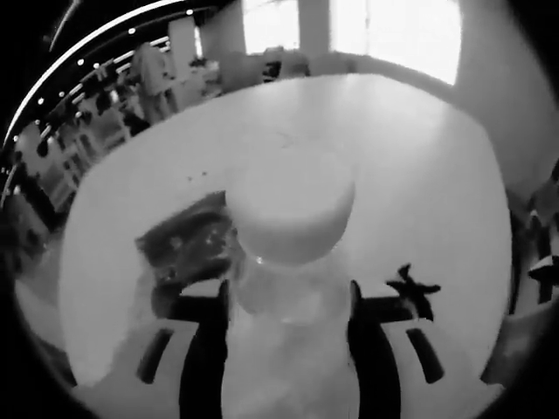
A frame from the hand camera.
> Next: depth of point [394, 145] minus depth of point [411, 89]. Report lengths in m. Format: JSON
{"result_m": -0.695}
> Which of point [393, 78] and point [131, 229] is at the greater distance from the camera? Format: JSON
{"result": "point [393, 78]"}
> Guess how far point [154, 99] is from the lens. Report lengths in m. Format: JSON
{"result_m": 1.579}
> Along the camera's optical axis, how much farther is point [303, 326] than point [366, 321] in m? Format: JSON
{"result_m": 0.102}
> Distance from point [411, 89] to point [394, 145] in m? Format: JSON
{"result_m": 1.360}
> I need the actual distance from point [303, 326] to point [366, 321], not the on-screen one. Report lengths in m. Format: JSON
{"result_m": 0.129}
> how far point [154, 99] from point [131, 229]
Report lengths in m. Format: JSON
{"result_m": 2.334}
